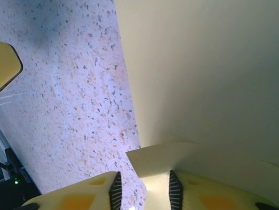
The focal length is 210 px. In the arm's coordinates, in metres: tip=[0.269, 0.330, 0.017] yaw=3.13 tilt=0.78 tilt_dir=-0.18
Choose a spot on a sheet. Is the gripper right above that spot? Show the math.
Sheet: pixel (216, 66)
Going straight down, the gripper lands at: (149, 179)
Gap right in the picture ≈ 0.024 m
Gap up in the picture ≈ 0.053 m
Picture right, in the arm's axes = (cos(yaw), sin(yaw)) = (cos(3.13), sin(3.13)) = (-1.000, 0.012)
Picture up, in the arm's axes = (-sin(yaw), cos(yaw)) = (-0.012, -1.000)
Move = gap right × picture right + gap up × picture up = 0.024 × (-1.000, 0.012) + 0.053 × (-0.012, -1.000) = (-0.025, -0.053) m
Target = tip + move = (0.269, 0.330) + (-0.025, -0.053) = (0.244, 0.277) m
Length of the move = √((-0.025)² + (-0.053)²) = 0.059 m
Lined up (within 0.02 m)? 0.059 ≥ 0.02, so no
